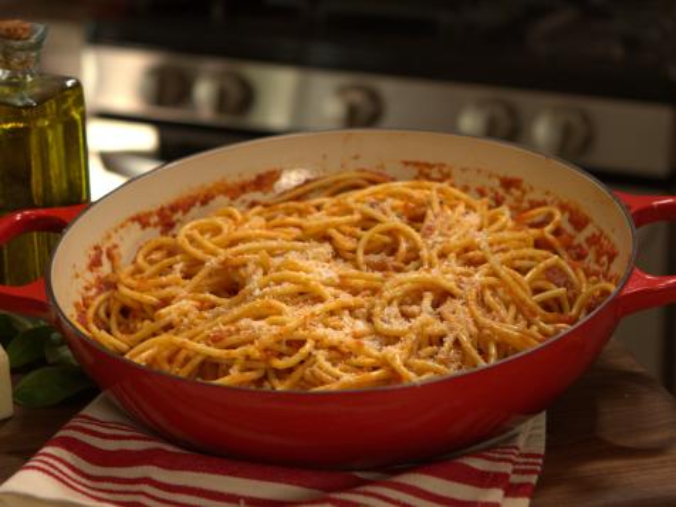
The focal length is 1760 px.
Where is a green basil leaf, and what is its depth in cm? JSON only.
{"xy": [50, 385], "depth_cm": 88.6}
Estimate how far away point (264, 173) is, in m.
1.027
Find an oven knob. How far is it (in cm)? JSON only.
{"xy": [563, 132], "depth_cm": 150.8}
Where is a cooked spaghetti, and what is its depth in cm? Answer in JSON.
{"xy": [347, 287], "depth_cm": 92.8}
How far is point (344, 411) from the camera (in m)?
0.773
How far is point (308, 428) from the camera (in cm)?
78.0
